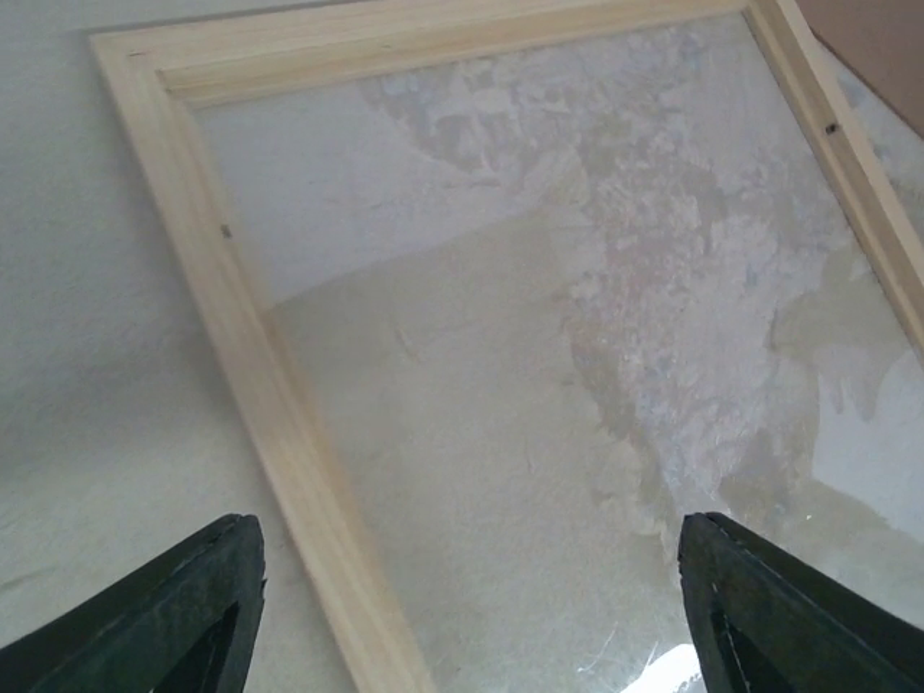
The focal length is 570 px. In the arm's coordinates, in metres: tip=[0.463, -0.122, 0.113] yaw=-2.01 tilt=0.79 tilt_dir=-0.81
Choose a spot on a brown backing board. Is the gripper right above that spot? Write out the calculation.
Brown backing board: pixel (882, 44)
Where the gripper would land: (372, 531)
Offset right in the picture ≈ 0.308 m
Offset up in the picture ≈ 0.283 m
Picture right, in the arm's axes = (cos(yaw), sin(yaw)) = (cos(-2.01), sin(-2.01)) = (-0.425, -0.905)
Picture up, in the arm's axes = (-sin(yaw), cos(yaw)) = (0.905, -0.425)
Move = offset right · picture right + offset up · picture up = 0.308 · (-0.425, -0.905) + 0.283 · (0.905, -0.425) = (0.125, -0.399) m
New position = tip + move = (0.463, -0.122) + (0.125, -0.399) = (0.588, -0.521) m
Distance to move = √(0.125² + (-0.399)²) = 0.418 m
Lined up (within 0.02 m)? 0.418 ≥ 0.02, so no
